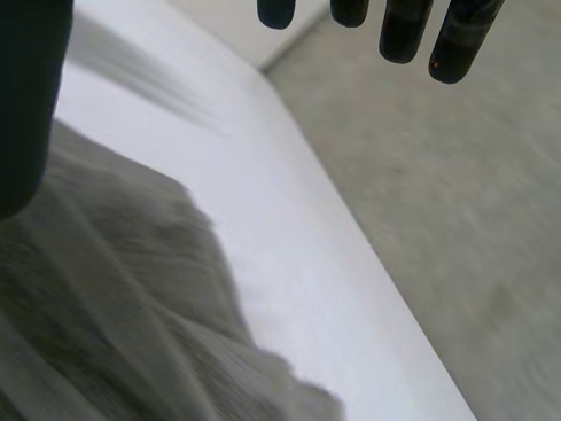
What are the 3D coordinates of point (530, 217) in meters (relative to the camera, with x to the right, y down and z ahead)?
(0.325, 0.008, 0.600)

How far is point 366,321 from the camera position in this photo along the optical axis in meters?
0.503

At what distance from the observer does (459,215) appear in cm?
65.1

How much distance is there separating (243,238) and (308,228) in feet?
0.490

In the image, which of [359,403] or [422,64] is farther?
[422,64]

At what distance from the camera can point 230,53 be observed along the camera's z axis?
78.9 cm

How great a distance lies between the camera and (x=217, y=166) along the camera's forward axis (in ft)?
1.443

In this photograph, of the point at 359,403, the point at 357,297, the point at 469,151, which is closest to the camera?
the point at 359,403

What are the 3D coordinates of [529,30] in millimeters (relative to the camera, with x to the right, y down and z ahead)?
(359, -260, 648)

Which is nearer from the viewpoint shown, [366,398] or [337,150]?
[366,398]

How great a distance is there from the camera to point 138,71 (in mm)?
428

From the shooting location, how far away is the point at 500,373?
1.919 ft

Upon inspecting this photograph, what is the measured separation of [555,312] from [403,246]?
0.674 feet

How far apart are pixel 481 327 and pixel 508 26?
17.14 inches

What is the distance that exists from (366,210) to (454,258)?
153mm

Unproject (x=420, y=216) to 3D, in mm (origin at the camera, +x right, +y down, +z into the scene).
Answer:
(207, 8, 681)

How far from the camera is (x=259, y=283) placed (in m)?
0.372

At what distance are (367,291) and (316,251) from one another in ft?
0.325

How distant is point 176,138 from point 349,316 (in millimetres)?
250

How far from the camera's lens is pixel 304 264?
465 mm

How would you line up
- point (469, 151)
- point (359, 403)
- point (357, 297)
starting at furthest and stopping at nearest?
1. point (469, 151)
2. point (357, 297)
3. point (359, 403)

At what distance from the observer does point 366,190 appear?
0.739m
